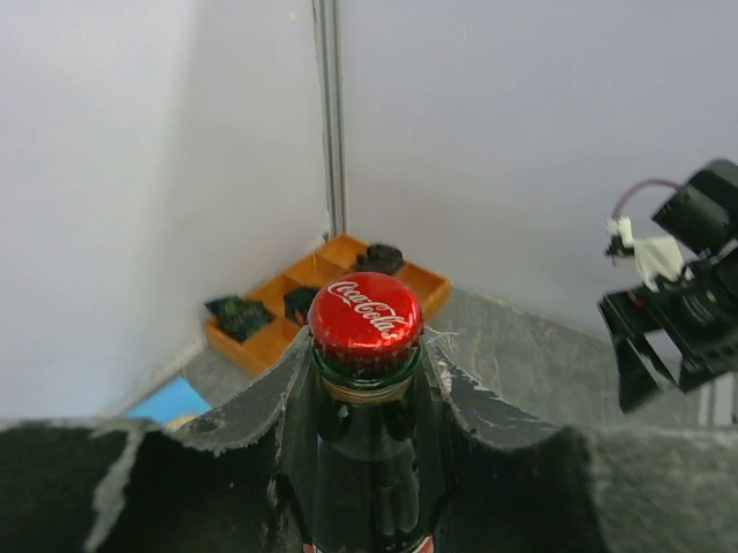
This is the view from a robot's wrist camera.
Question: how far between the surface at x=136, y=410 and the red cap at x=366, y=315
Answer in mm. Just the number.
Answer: 658

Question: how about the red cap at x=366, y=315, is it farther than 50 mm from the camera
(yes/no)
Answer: Yes.

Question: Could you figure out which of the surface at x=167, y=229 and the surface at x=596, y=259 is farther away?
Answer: surface at x=596, y=259

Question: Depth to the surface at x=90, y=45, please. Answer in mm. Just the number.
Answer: 478

